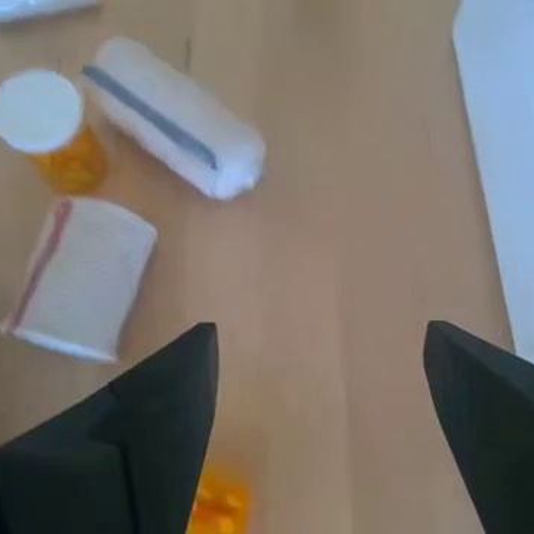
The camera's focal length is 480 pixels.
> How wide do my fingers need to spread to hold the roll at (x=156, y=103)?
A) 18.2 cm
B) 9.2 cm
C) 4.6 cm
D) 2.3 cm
C) 4.6 cm
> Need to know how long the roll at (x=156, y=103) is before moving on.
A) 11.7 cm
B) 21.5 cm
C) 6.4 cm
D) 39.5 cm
A) 11.7 cm
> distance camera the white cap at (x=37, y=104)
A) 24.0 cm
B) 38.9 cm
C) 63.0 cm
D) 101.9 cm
A) 24.0 cm
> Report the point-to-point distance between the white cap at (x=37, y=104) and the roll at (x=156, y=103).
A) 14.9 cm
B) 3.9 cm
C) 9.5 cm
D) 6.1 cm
D) 6.1 cm
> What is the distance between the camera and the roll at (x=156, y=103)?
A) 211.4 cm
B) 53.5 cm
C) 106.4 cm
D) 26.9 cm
D) 26.9 cm
